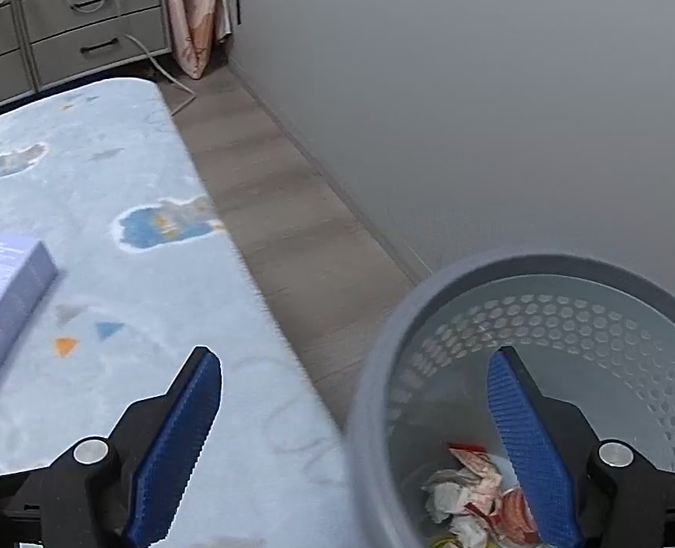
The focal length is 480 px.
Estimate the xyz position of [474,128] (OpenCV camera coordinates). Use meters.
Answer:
(0.184, -0.195, 0.604)

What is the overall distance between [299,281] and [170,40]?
1.009 m

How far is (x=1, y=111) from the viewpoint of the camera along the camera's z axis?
1.200 meters

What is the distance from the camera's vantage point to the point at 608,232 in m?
0.462

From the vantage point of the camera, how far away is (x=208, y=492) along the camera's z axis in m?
0.204

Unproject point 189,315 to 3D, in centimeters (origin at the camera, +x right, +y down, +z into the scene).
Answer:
(-8.8, 2.5, 27.5)

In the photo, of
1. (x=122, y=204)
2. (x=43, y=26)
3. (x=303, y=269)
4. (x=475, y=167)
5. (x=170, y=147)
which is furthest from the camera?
(x=43, y=26)

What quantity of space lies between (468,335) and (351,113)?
67.4 centimetres

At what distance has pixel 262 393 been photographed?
24.2cm

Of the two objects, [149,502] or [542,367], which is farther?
[542,367]

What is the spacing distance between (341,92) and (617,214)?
61.4 centimetres

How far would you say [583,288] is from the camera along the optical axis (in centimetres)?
30.5

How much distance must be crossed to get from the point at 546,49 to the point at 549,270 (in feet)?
0.967

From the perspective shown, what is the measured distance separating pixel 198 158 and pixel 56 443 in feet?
3.489

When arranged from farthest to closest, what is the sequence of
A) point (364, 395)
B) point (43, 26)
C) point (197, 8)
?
point (197, 8) → point (43, 26) → point (364, 395)

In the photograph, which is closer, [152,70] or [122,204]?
[122,204]

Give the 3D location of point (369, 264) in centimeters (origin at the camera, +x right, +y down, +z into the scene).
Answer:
(6.2, -1.8, 93.1)

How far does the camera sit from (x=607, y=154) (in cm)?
42.9

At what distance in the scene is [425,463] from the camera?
0.441m

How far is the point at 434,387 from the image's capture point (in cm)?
33.8

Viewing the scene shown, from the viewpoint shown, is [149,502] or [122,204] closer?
[149,502]

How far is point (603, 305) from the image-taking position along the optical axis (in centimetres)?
30.7

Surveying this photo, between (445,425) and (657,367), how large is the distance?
18.7 cm
